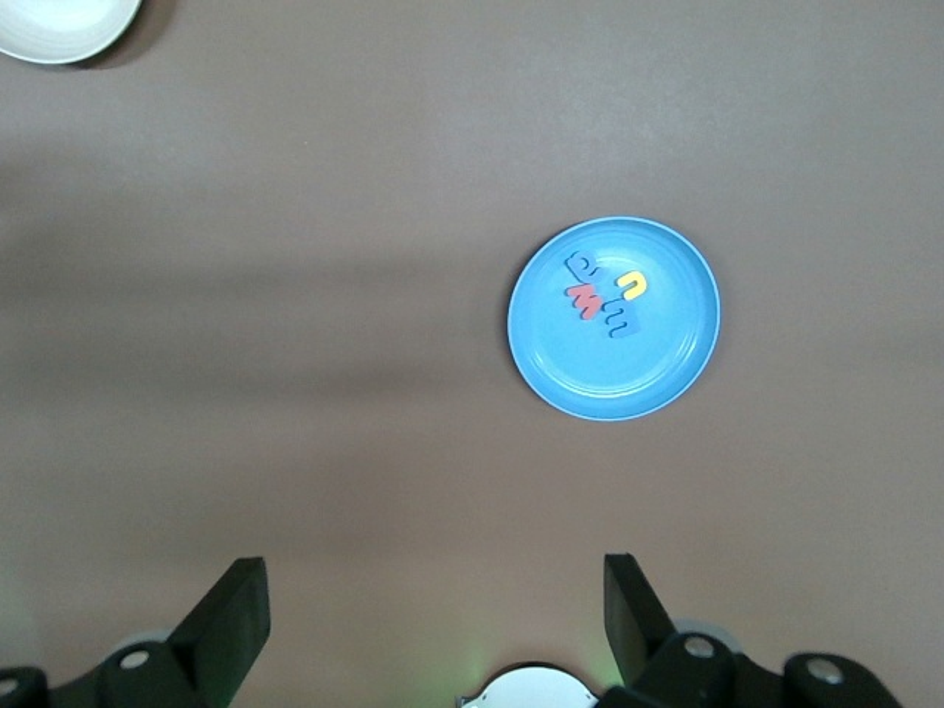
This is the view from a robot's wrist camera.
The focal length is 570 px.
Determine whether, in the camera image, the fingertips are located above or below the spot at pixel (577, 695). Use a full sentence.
The fingertips appear above the spot at pixel (577, 695) in the camera image.
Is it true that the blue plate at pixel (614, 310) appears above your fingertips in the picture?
Yes.
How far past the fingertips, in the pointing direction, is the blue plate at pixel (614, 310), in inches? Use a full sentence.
In the pointing direction, the distance still to close between the jaws and the blue plate at pixel (614, 310) is 15.5 inches.
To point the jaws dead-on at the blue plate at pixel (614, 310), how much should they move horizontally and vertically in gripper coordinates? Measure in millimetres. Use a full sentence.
To line the gripper up with the blue plate at pixel (614, 310) in its own frame, it should move 148 millimetres to the right and 59 millimetres up.
